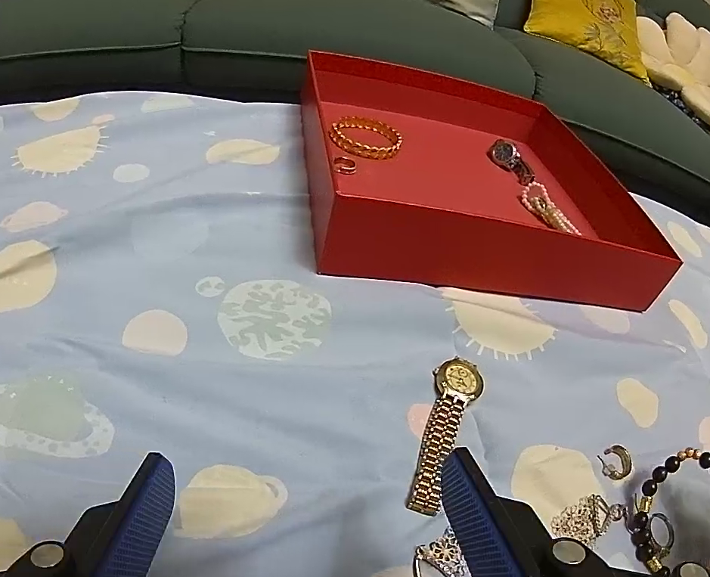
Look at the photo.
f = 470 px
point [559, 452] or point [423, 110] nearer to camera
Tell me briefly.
Point [559, 452], I think.
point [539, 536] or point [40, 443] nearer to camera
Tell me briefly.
Point [539, 536], I think.
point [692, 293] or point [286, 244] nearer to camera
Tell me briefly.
Point [286, 244], I think.
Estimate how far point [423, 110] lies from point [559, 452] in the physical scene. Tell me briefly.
Just about 33.5 cm.
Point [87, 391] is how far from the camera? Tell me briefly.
Roughly 16.4 cm.
